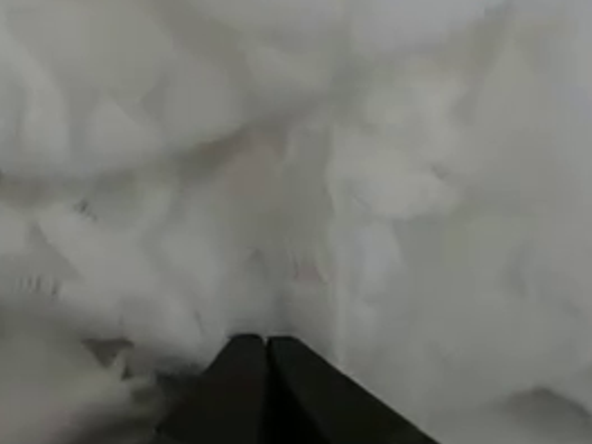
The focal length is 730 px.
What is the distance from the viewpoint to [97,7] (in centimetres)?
12.9

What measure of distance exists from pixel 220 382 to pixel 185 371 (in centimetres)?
3.0

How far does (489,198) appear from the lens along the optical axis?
0.490ft

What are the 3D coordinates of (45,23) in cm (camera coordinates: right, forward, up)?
(-4.4, 12.4, 3.5)

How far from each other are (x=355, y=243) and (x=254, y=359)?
0.042m

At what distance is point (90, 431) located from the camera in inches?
4.22

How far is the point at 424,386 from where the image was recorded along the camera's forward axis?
0.434 feet

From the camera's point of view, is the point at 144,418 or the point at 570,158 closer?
the point at 144,418

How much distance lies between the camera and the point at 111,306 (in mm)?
112

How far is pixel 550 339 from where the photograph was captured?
14.6cm

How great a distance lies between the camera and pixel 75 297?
110 mm

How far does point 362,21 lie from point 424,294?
5.3cm

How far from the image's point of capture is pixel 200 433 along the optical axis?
0.072 m

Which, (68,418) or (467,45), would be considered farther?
(467,45)

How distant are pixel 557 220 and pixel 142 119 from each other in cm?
8.4

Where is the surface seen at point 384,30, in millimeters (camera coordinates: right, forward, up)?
(16, 145, 37)

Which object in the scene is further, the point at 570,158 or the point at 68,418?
the point at 570,158

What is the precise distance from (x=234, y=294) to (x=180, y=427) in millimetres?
51

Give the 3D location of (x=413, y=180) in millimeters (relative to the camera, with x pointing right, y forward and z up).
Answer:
(22, 143, 8)

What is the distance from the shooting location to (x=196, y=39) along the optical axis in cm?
13.3

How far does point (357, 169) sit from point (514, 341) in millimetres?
45
